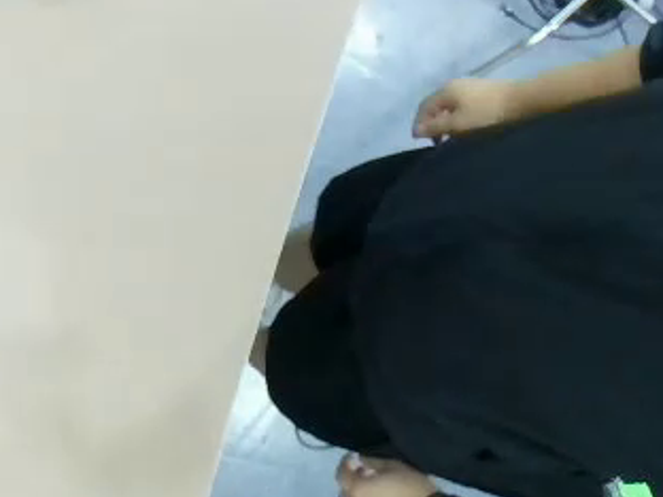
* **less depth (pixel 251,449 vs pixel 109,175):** pixel 109,175
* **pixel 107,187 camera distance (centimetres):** 53.7
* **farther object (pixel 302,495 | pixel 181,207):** pixel 302,495
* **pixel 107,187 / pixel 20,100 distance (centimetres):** 9.0
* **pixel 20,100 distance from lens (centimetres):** 51.1
